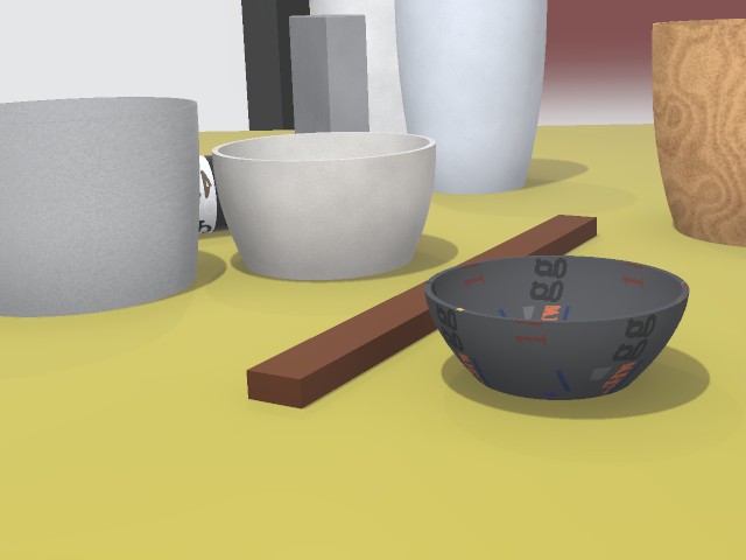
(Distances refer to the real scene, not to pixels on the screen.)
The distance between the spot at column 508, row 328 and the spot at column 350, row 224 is 17.2 cm.
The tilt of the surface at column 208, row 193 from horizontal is 79°.
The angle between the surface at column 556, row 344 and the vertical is 19°.
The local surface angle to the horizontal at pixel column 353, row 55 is 90°.
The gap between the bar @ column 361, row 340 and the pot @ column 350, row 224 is 3.4 cm.
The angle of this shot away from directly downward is 76°.
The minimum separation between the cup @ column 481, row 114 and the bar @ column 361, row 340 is 12.3 cm.
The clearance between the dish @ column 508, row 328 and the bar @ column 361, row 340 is 2.0 cm.
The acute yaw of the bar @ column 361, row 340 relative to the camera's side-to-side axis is 60°.
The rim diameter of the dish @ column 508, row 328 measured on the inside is 8.1 cm.
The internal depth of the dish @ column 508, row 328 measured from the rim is 2.3 cm.
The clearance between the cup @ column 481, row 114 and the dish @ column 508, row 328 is 29.3 cm.
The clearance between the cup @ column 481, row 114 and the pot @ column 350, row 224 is 12.4 cm.
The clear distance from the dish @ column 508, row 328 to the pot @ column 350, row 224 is 9.9 cm.
